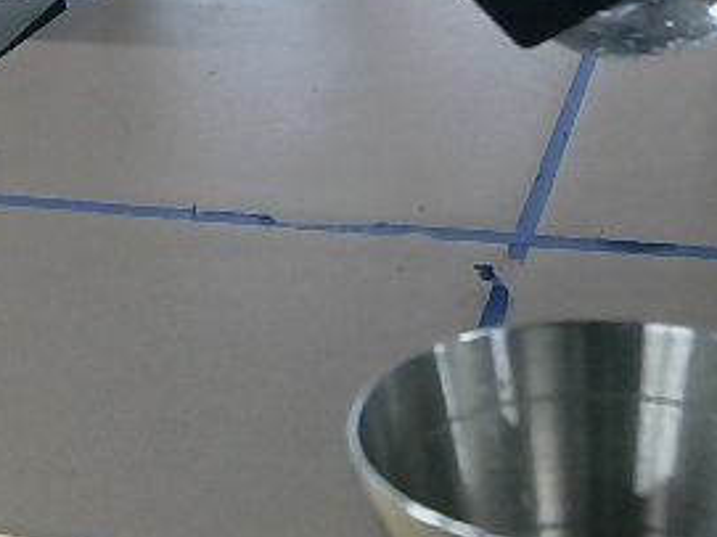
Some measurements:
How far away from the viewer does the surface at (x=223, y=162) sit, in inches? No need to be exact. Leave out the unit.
28
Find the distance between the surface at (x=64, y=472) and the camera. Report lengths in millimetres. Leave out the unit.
498
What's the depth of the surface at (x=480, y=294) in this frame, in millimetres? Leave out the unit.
564
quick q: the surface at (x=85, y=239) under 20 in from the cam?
No.
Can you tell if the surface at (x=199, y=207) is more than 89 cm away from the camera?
No.
